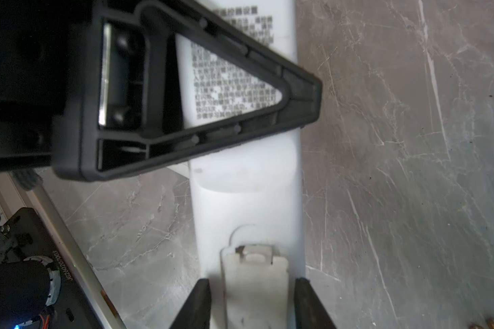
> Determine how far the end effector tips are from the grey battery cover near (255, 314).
I estimate 0.8 cm.
